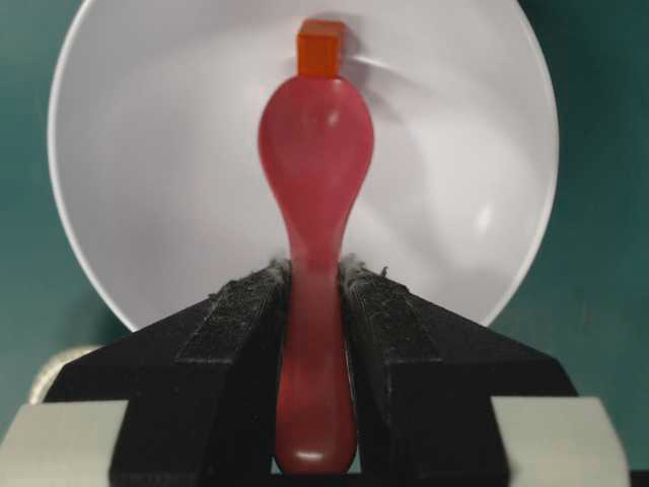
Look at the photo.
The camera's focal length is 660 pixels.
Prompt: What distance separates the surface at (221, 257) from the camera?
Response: Approx. 244 mm.

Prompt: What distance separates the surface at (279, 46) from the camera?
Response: Approx. 239 mm.

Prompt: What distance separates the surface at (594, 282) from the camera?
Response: Approx. 262 mm.

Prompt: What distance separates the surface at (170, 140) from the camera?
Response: Approx. 239 mm.

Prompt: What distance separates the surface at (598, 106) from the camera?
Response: Approx. 247 mm.

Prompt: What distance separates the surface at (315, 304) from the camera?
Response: Approx. 158 mm.

